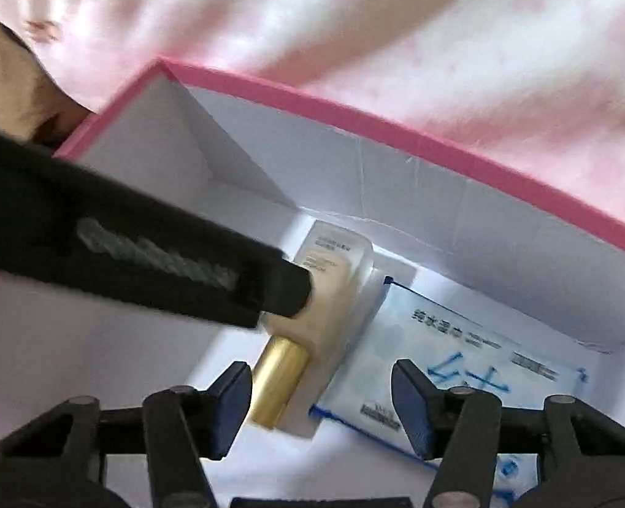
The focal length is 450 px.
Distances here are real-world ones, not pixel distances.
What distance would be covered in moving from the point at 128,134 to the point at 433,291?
18.4cm

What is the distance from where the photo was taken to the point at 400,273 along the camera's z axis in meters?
0.251

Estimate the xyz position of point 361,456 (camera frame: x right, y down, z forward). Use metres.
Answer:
(0.024, 0.101, 0.211)

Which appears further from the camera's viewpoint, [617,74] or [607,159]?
[607,159]

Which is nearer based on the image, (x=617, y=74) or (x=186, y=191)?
(x=617, y=74)

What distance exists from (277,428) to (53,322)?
0.442 feet

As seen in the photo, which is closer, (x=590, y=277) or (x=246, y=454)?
(x=590, y=277)

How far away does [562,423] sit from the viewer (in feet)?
0.252

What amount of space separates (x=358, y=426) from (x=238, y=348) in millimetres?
81

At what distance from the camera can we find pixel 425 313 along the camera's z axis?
0.747 ft

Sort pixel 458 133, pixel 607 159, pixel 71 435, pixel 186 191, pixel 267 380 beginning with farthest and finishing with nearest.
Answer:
1. pixel 186 191
2. pixel 267 380
3. pixel 458 133
4. pixel 607 159
5. pixel 71 435

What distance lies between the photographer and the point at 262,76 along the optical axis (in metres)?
0.215

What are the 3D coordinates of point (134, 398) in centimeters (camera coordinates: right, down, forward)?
(-10.3, 8.3, 24.0)

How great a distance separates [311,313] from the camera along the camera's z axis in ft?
0.715

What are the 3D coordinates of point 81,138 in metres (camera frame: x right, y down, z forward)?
(-0.111, -0.056, 0.196)

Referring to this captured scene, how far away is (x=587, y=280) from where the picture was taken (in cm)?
17.8

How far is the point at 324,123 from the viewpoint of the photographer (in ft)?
0.648

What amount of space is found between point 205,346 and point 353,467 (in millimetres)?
106

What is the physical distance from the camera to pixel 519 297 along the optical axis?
0.220 meters

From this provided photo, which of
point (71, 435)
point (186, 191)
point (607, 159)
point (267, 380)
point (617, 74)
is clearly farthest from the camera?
point (186, 191)

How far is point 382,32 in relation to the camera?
0.183 metres

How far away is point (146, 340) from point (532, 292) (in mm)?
217
